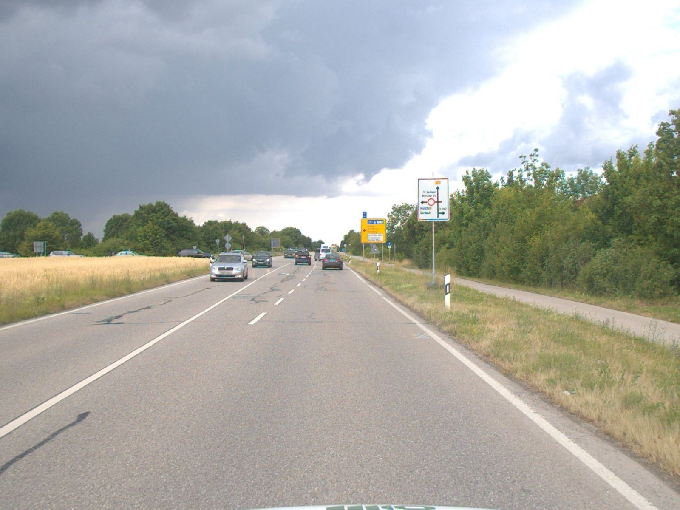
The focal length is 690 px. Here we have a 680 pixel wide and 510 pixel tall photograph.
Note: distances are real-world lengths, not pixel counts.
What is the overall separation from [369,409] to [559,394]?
2.09 meters

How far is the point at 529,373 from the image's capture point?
335 inches

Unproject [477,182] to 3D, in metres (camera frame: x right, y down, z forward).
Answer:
(11.23, -5.62, 55.86)

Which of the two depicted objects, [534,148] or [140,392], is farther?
[534,148]

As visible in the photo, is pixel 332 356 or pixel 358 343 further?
pixel 358 343

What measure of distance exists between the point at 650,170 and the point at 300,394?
20768 mm

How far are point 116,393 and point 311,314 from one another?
33.1 ft

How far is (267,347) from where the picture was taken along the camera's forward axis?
11129mm

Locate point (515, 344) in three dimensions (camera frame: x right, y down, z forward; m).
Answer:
(2.65, 1.28, 10.39)

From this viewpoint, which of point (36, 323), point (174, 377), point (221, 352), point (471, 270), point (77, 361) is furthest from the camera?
point (471, 270)

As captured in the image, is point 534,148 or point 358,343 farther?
point 534,148

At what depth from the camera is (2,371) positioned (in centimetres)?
909

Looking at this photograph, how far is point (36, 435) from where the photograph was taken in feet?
18.7

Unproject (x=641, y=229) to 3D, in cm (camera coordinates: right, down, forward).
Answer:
(1205, -97, 2737)

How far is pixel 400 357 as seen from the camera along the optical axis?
10.2m

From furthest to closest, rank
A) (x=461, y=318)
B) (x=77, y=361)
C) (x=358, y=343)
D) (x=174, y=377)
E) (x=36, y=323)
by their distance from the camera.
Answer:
(x=36, y=323) > (x=461, y=318) > (x=358, y=343) > (x=77, y=361) > (x=174, y=377)

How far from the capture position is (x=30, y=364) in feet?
31.9

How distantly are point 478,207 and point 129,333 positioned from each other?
44658mm

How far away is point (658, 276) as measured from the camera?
22.7 metres

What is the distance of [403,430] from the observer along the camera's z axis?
5.98 metres

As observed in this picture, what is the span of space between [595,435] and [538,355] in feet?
11.4

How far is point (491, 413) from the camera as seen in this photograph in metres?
6.65

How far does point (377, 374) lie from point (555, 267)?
80.2 feet
